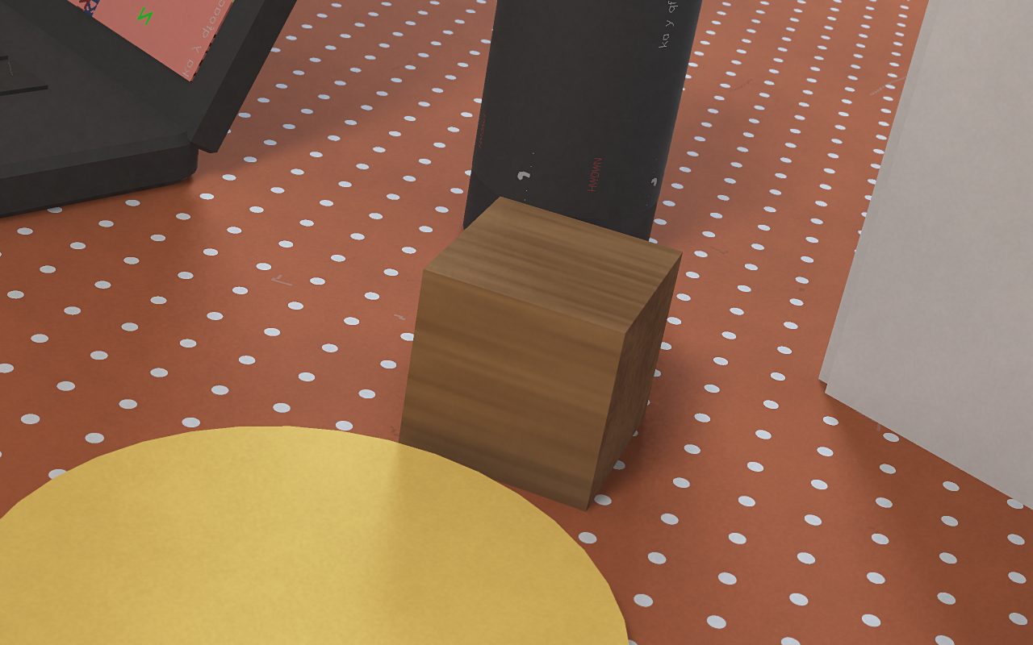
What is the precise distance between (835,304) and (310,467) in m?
0.142

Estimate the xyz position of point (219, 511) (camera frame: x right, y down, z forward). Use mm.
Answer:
(-46, 29, 244)

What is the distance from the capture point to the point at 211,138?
0.349 meters

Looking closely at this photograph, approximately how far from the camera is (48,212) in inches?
12.96

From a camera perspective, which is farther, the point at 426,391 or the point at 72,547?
the point at 426,391

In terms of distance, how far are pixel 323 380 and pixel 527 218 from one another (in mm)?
48

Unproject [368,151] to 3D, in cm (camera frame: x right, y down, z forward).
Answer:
(-3.6, -4.2, 38.3)

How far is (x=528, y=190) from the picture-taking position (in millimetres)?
331

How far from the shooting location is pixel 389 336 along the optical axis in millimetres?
307

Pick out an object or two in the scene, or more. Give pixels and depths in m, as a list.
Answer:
- cube (537,349): 0.256 m

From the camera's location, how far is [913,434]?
302mm

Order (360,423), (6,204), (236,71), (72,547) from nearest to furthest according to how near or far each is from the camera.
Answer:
(72,547) < (360,423) < (6,204) < (236,71)

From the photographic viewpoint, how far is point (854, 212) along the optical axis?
39.7cm

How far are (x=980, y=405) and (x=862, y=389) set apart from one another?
0.082ft

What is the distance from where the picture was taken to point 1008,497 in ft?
0.954

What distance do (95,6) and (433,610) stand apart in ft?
0.673

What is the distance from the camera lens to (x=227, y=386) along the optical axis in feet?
0.926

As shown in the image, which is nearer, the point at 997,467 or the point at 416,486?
the point at 416,486
